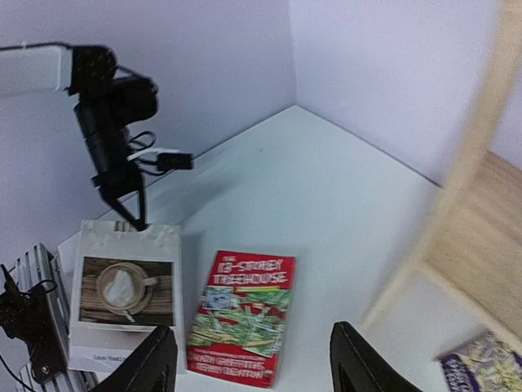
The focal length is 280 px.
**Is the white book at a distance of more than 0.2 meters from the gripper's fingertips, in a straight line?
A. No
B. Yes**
B

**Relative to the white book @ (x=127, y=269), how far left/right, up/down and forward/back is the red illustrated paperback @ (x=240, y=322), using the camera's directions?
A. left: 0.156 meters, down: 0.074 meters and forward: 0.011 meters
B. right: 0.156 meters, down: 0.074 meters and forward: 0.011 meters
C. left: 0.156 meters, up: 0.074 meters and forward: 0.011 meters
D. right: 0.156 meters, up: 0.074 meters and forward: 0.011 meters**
B

